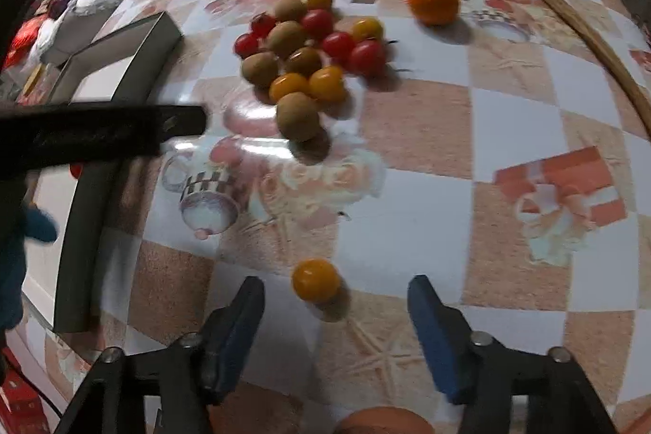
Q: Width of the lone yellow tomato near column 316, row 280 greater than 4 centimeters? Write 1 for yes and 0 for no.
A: 0
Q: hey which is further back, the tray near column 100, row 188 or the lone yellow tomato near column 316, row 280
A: The tray.
